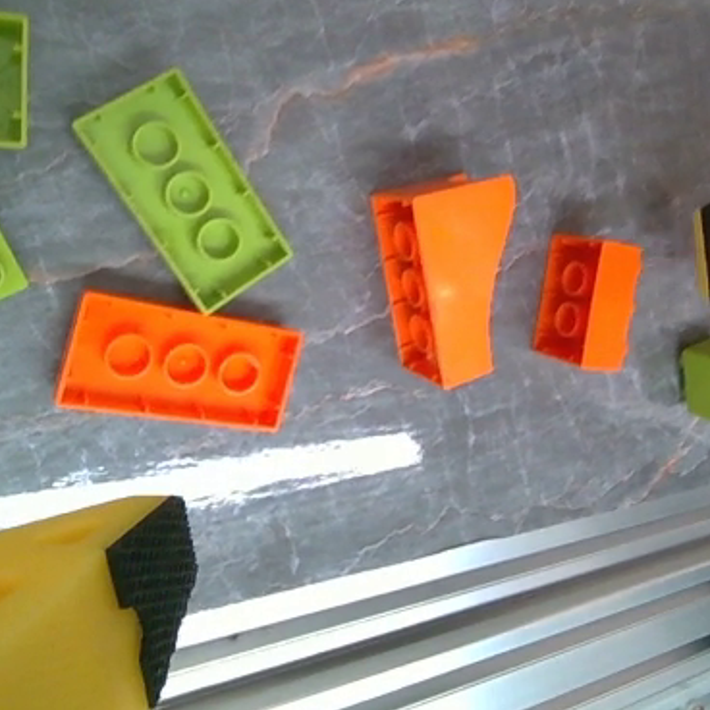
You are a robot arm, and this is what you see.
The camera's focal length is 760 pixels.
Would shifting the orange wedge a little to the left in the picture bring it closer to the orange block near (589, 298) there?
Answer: no
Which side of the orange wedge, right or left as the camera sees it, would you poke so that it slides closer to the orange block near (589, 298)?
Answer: left
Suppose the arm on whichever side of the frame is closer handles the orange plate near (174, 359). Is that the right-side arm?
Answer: no
